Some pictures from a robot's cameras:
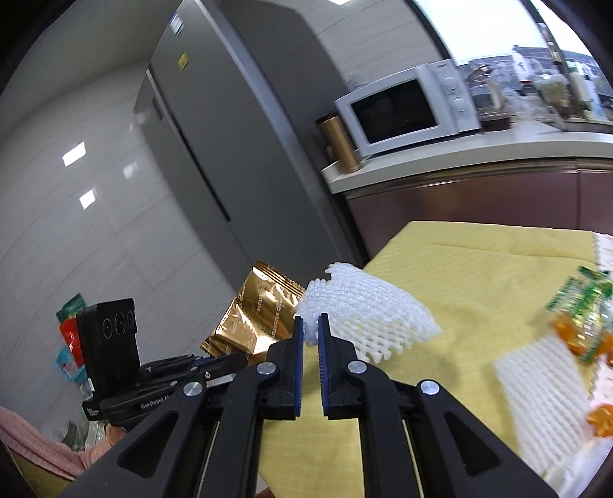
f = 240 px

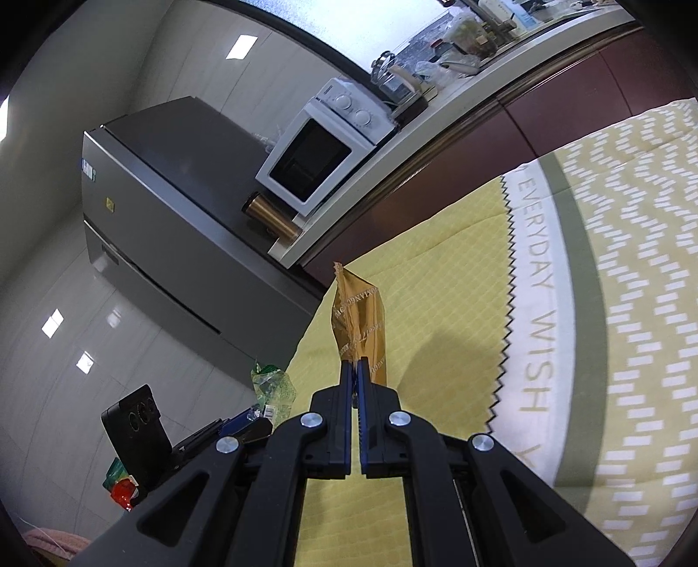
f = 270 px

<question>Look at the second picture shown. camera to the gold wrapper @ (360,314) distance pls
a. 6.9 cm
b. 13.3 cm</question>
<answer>b</answer>
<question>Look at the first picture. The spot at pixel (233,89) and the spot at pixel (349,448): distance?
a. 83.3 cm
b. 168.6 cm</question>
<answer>a</answer>
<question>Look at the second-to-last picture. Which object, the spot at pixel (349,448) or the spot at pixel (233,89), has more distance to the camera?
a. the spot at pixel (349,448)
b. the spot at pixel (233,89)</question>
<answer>b</answer>
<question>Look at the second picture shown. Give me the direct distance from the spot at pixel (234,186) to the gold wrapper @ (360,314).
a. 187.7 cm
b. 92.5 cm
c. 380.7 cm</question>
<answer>b</answer>
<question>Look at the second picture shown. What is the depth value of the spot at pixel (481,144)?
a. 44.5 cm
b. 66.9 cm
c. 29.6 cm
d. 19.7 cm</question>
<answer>a</answer>
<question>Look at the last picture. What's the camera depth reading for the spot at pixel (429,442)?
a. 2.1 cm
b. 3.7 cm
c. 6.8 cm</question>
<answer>c</answer>
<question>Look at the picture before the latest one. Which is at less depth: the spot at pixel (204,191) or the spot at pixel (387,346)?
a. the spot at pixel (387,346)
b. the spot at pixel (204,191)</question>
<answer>a</answer>
